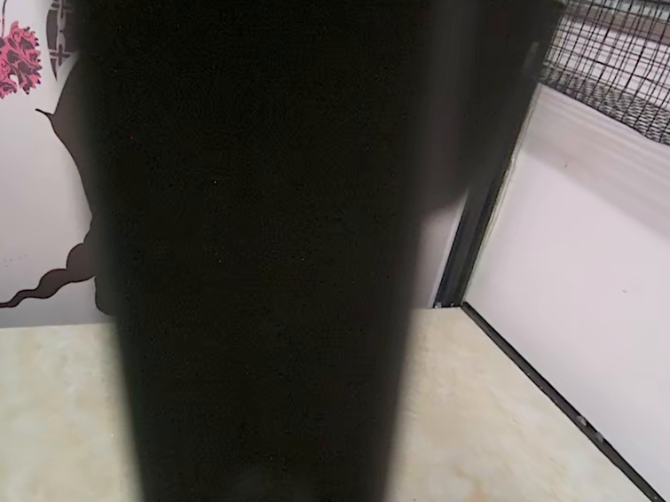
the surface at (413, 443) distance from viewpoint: 25 inches
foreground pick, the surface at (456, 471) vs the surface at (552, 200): The surface at (456, 471)
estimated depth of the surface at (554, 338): 32 inches
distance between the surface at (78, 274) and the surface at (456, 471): 19 inches
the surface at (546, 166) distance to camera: 33 inches
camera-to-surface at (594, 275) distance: 30 inches
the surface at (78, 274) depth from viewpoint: 28 inches
